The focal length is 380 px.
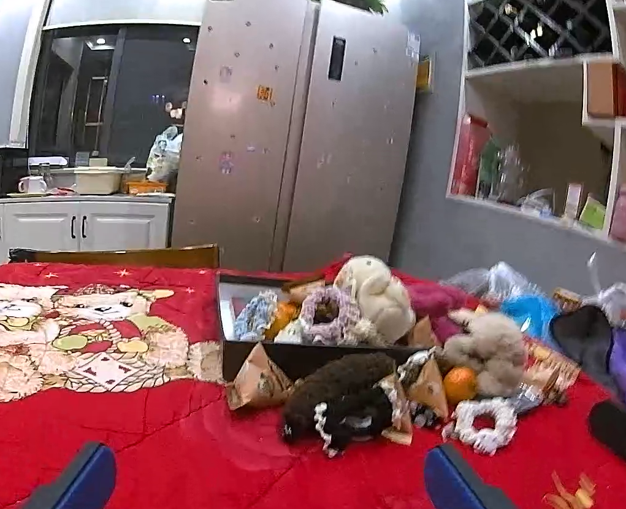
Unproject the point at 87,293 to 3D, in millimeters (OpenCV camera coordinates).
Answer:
(-302, 42, 439)

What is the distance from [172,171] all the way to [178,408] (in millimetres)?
1718

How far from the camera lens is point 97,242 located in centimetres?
159.4

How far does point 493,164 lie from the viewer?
1189 mm

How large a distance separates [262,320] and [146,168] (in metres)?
1.755

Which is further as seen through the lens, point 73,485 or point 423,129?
point 423,129

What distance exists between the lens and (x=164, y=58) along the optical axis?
1899 millimetres

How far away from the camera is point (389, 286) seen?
14.93 inches

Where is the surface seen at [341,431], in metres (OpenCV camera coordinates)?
(0.023, 0.124, 0.246)

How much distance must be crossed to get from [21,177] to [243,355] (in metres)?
2.020

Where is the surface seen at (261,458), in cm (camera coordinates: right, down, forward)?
(-3.2, 13.2, 21.7)

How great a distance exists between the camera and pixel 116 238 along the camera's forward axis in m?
1.622

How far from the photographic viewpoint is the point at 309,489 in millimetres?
198

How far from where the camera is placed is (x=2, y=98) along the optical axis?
5.075 feet

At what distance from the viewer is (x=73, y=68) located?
175.6 cm

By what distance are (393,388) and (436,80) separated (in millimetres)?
1527

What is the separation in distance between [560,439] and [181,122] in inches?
86.47

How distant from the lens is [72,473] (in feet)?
0.230

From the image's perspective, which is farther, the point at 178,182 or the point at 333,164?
the point at 333,164

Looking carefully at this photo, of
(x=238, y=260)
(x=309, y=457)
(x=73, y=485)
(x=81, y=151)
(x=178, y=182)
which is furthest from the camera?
(x=81, y=151)

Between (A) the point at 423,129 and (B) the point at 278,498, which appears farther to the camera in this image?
(A) the point at 423,129

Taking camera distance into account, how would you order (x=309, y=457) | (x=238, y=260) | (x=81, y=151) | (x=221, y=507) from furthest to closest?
(x=81, y=151) > (x=238, y=260) > (x=309, y=457) > (x=221, y=507)

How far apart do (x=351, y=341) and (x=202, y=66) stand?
124.9cm
